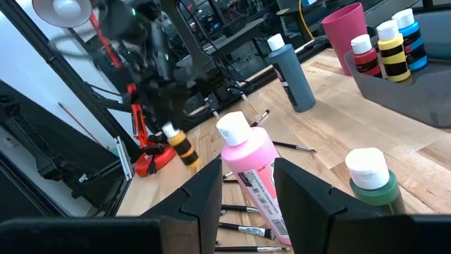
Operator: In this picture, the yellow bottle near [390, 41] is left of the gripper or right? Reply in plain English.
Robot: In the photo, the yellow bottle near [390, 41] is found to the right of the gripper.
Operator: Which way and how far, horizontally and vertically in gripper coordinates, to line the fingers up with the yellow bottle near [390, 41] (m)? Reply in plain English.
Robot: Aligning the claw with the yellow bottle near [390, 41] in the tool frame takes 0.253 m to the right and 0.057 m up.
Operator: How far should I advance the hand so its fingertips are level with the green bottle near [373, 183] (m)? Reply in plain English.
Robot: The remaining forward travel before the fingers are even with the green bottle near [373, 183] is 0.047 m.
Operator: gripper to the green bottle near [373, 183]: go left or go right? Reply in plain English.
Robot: In this image, the green bottle near [373, 183] sits on the gripper's right.
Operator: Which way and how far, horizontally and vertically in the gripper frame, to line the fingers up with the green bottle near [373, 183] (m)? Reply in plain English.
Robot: The alignment correction needed for the green bottle near [373, 183] in the gripper frame is 0.096 m to the right and 0.042 m down.
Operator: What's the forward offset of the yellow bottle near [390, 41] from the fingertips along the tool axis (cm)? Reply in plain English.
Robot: The fingertips would draw even with the yellow bottle near [390, 41] after a forward move of 30.0 cm.
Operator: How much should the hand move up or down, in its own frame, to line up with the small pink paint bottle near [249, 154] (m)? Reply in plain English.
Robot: In the gripper's frame, the vertical correction needed to align with the small pink paint bottle near [249, 154] is 0.037 m down.
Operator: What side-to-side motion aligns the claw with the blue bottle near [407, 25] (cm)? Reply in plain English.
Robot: To line the gripper up with the blue bottle near [407, 25], it needs to move 28.7 cm to the right.
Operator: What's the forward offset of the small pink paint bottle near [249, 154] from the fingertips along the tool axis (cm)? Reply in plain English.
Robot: Ignoring sideways offset, the small pink paint bottle near [249, 154] is ahead of the fingertips along the gripper's axis by 8.4 cm.
